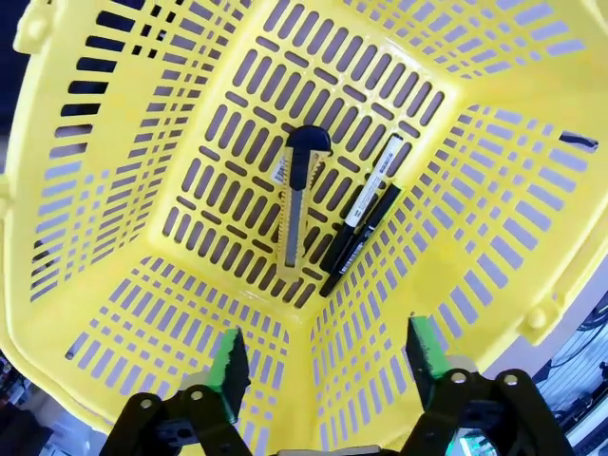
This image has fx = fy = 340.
Operator: How far away from the viewer does pixel <583, 222> sit?
Robot: ~11.8cm.
Operator: How far into the scene is pixel <458, 321>, counting from the camera?
Robot: ~17.0cm.
Operator: From where this photo was taken, how far away is pixel <486, 247>?
Robot: ~17.5cm.
